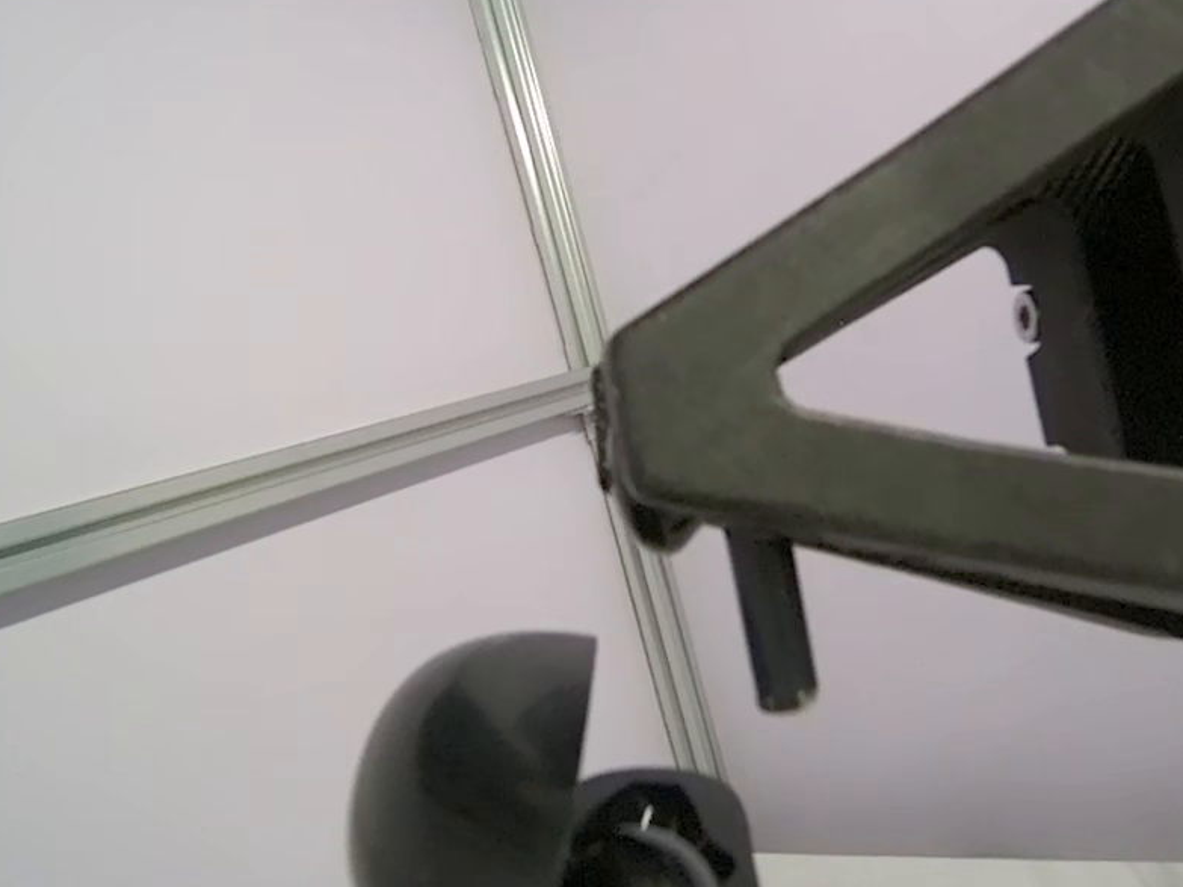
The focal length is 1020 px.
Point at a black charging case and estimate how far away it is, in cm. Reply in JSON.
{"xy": [475, 824], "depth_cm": 8.2}
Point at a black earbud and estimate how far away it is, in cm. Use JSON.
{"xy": [777, 618], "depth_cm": 9.8}
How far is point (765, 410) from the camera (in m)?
0.093
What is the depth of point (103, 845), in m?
0.507
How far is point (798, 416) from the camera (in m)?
0.092
